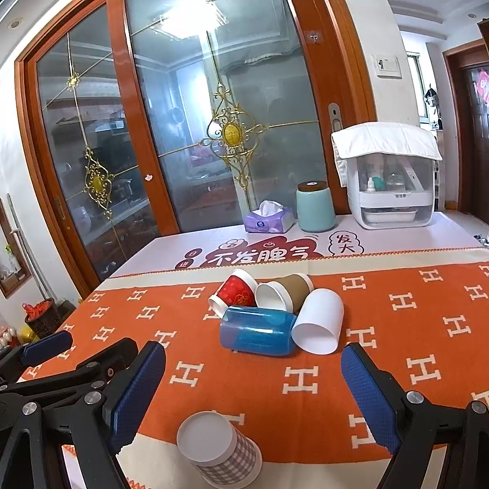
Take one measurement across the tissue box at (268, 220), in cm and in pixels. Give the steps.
True size ≈ 13.5 cm
Opposite edges: (268, 200), (268, 233)
Apparent size = 233 − 200 = 33 px
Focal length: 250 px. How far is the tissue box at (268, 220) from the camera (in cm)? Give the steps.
Depth = focal length × true size / apparent size = 250 × 13.5 / 33 = 102.3 cm
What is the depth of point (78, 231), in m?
1.539
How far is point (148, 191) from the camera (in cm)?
117.8
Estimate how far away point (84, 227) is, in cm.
152.3
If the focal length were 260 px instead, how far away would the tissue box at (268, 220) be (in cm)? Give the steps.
Depth = focal length × true size / apparent size = 260 × 13.5 / 33 = 106.4 cm
